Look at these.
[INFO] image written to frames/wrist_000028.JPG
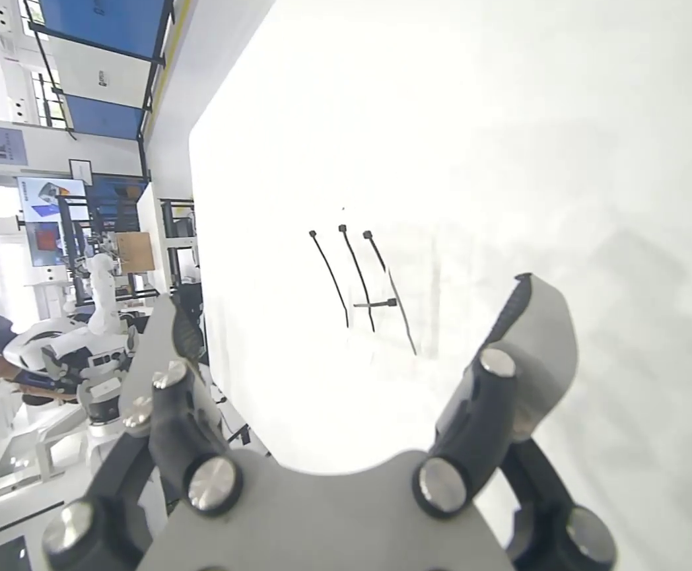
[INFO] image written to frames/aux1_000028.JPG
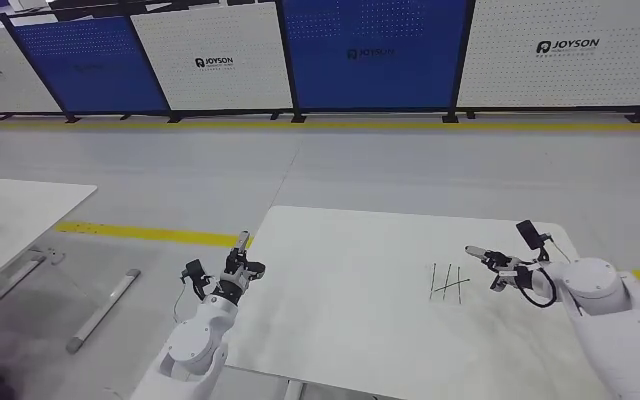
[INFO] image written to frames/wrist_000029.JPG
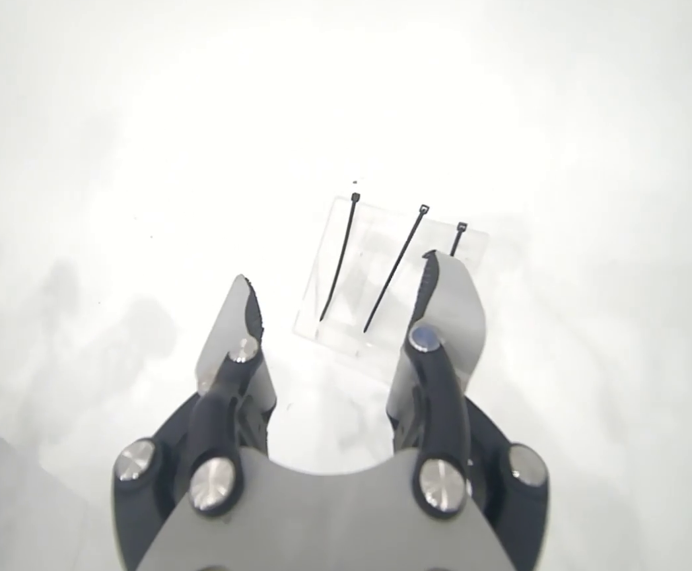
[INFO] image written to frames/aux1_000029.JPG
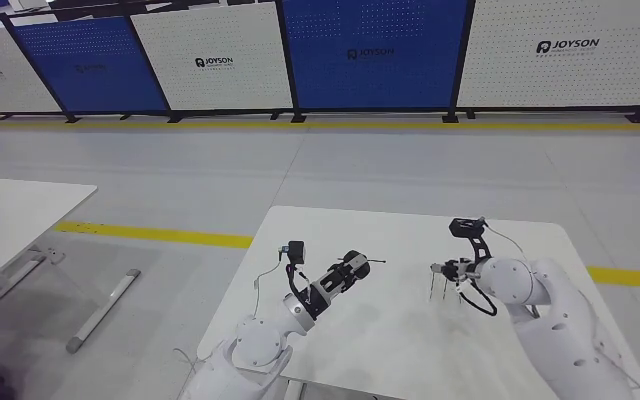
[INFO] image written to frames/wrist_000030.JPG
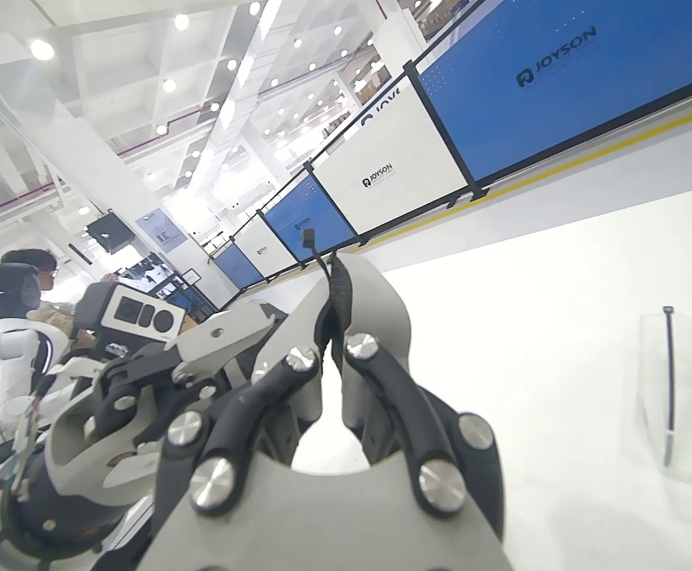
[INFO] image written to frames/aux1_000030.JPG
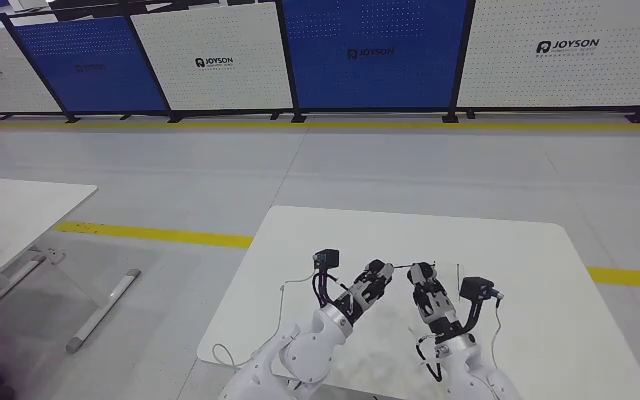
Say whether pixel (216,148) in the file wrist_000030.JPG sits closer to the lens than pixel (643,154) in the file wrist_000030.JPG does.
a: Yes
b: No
b
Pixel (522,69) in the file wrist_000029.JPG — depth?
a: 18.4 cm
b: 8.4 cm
a
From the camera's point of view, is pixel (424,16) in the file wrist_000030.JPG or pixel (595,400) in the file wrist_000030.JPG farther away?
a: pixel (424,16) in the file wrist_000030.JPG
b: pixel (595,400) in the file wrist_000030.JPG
a
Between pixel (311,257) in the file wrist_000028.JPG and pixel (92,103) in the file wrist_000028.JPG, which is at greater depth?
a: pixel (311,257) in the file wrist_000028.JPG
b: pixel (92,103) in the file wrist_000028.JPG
b
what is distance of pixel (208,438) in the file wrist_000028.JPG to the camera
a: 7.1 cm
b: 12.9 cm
a
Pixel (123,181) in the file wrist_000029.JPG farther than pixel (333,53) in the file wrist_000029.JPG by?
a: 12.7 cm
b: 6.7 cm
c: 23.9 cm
b
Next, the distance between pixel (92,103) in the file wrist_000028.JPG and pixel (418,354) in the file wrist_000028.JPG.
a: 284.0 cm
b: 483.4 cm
b
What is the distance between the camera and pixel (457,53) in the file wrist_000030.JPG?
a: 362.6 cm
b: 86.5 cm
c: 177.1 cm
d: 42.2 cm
c
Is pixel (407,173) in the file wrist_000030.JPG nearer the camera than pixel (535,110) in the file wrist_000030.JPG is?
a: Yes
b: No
b
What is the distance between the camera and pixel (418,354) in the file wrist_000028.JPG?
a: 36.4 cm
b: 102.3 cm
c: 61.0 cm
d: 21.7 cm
d
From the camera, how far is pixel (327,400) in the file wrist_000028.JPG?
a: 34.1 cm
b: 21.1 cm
a
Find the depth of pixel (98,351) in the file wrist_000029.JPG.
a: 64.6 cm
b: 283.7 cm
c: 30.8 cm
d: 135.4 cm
c
